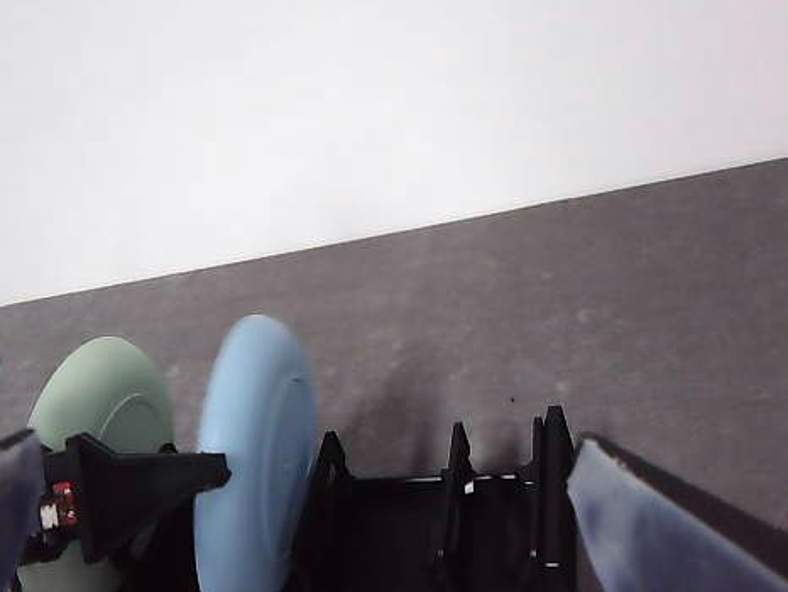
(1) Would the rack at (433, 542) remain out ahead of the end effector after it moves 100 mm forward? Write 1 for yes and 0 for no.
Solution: 1
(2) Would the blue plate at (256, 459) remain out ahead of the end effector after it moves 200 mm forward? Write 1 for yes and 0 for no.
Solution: 1
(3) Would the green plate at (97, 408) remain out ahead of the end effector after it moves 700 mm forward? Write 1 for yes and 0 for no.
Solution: 0
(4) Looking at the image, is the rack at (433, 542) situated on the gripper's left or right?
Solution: Right
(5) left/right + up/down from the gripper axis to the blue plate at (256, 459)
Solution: Left: 31 mm, down: 173 mm
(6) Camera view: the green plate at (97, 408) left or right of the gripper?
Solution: Left
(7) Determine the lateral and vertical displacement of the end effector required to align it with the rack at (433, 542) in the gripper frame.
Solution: Right: 73 mm, down: 222 mm
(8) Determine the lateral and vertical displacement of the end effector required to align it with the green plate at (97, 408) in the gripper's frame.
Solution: Left: 143 mm, down: 180 mm
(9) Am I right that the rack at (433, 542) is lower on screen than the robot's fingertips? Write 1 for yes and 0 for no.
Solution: 1
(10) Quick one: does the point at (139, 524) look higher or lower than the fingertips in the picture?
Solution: Lower
